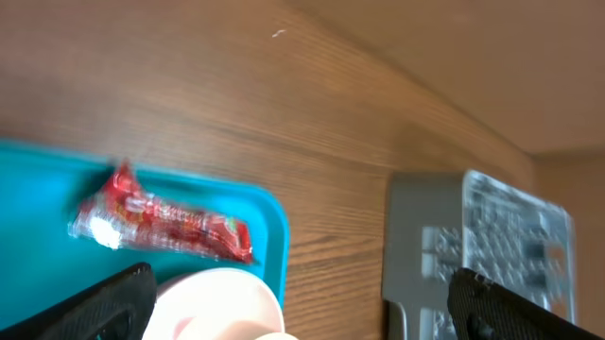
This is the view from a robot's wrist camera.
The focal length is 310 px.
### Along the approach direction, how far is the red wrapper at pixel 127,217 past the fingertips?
9.7 centimeters.

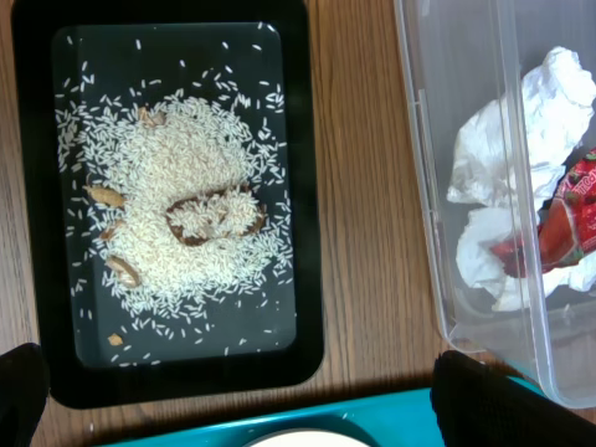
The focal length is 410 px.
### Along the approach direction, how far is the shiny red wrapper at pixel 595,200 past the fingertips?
21.4 centimeters.

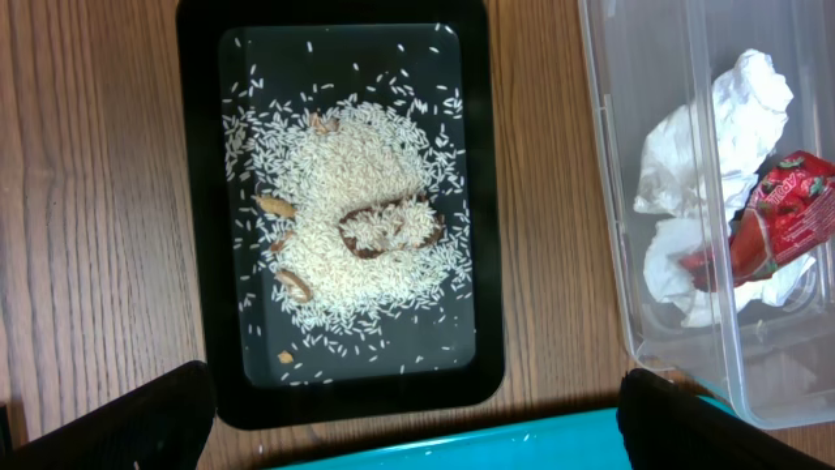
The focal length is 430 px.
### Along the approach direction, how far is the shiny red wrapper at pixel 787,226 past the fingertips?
20.5 centimeters.

